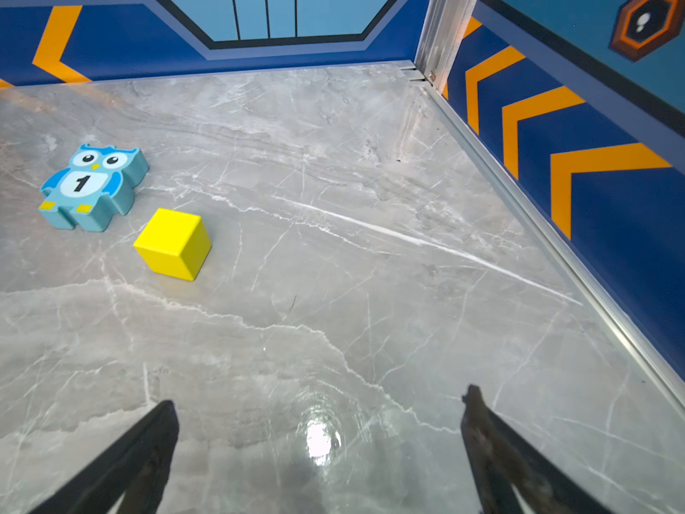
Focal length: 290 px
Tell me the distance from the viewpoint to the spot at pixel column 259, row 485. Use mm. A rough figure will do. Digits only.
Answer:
135
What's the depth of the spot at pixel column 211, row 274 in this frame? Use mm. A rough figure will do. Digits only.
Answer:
190
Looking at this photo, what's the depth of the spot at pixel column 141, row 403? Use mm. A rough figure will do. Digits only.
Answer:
145
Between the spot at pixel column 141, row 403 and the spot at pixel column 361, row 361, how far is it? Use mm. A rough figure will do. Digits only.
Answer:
120
